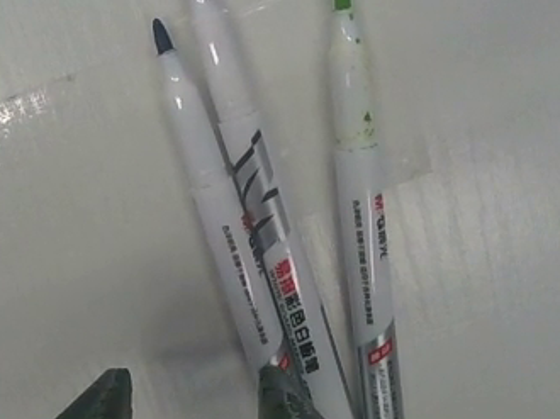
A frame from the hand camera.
Estimate how far from the lens pixel (457, 21) is.
A: 30 centimetres
B: 15 centimetres
Answer: B: 15 centimetres
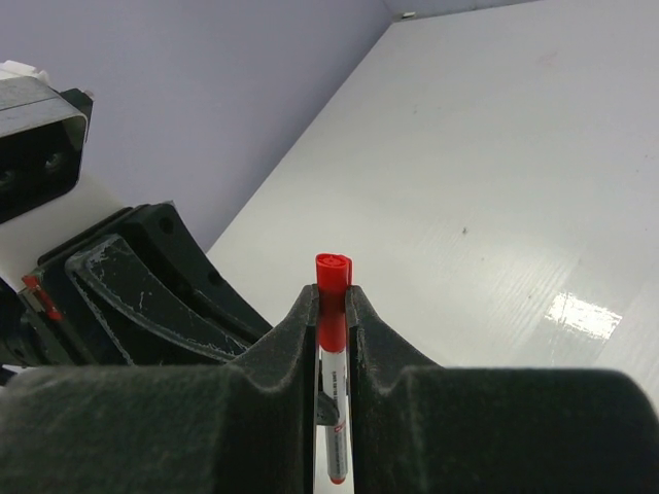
Estimate how far from the lens pixel (385, 235) is.
A: 103 centimetres
B: 48 centimetres
C: 70 centimetres
Answer: B: 48 centimetres
